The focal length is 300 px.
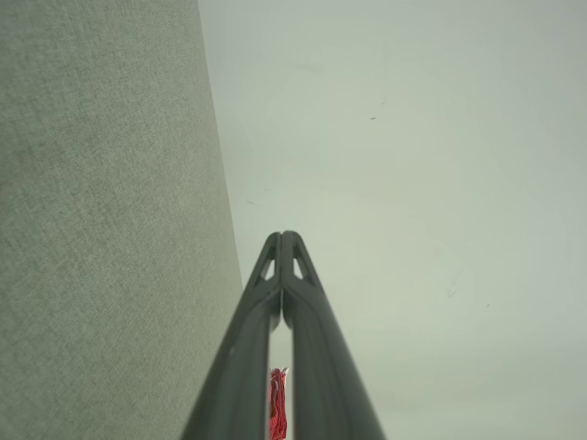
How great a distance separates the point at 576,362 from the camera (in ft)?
1.815

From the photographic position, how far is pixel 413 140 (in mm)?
406

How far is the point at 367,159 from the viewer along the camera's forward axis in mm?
426

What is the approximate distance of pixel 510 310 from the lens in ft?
1.646

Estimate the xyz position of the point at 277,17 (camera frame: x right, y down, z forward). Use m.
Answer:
(-0.021, -0.264, 0.392)

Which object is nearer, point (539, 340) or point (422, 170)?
point (422, 170)

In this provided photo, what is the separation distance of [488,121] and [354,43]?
0.199m

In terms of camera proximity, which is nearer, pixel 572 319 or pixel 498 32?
pixel 498 32

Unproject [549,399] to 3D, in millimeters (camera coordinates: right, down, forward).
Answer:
(524, 368, 589)

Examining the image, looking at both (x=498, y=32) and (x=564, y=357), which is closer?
(x=498, y=32)

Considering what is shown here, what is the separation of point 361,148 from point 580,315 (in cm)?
49.9

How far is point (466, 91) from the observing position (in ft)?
1.264

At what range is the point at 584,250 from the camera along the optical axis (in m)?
0.477

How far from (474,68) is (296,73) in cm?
22.1

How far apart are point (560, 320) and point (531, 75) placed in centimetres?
41.5

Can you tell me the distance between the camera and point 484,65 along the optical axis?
38.0 cm

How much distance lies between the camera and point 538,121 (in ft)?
1.320

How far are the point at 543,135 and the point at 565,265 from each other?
0.221m

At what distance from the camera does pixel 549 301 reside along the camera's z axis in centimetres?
49.4

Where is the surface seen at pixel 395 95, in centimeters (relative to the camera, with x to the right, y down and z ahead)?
(13.2, -16.2, 39.7)

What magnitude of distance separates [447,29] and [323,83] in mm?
160
